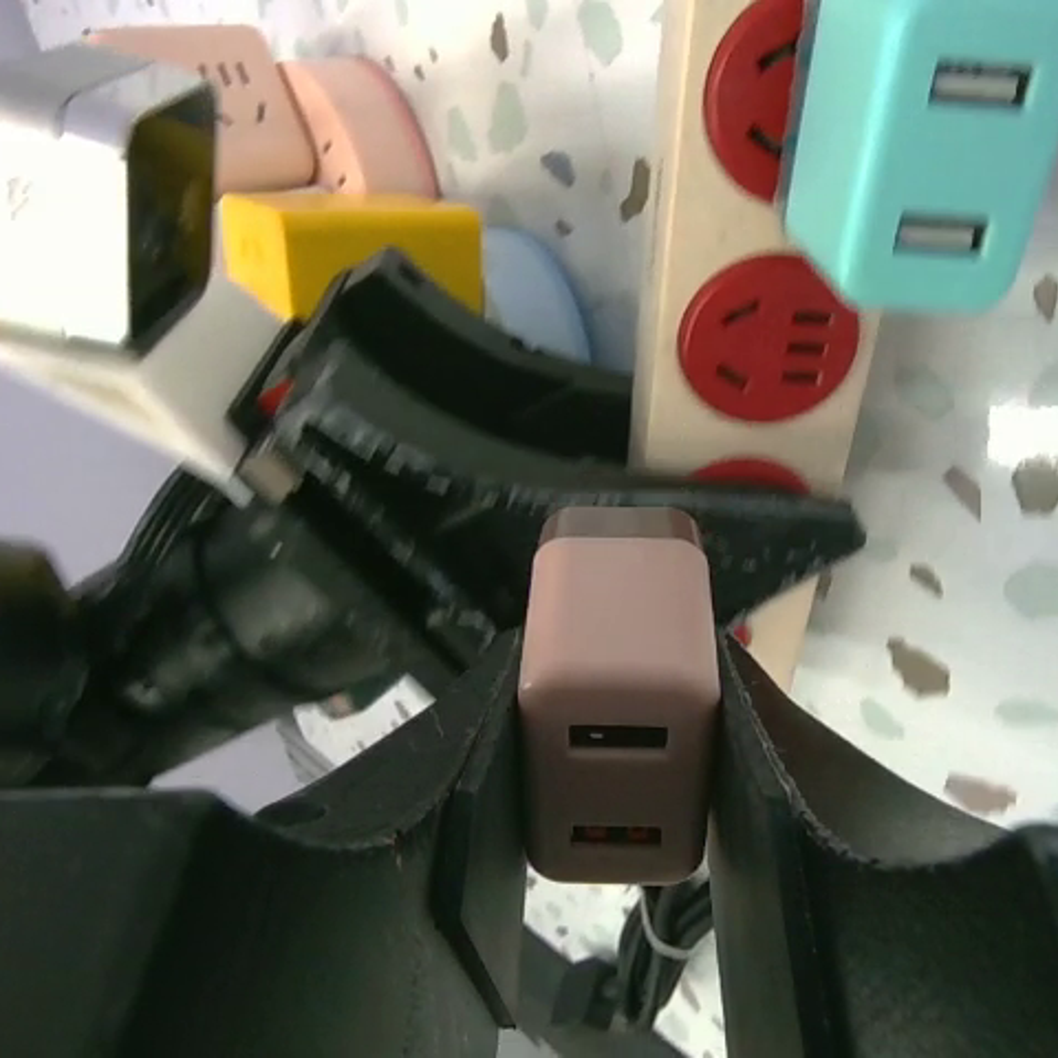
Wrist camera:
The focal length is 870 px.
Reading the photo as a north-up map, which of the pinkish-brown USB plug or the yellow cube at <289, 241> would you reach first when walking in from its southern edge? -> the pinkish-brown USB plug
If this photo were flipped upside down, would the pinkish-brown USB plug appear above the yellow cube at <289, 241>? -> yes
Should the photographer's focus distance for the yellow cube at <289, 241> be set farther or nearer compared with that for the blue adapter? -> farther
In a mirror-image copy of this picture, where would the blue adapter be relative to the pinkish-brown USB plug: right or left? -> left
To nest the yellow cube at <289, 241> onto the pinkish-brown USB plug, which horizontal direction must the yellow cube at <289, 241> move as the camera sees it: right or left? -> right
Rotating the image by a half turn, which half holds the yellow cube at <289, 241>, left or right? -> right
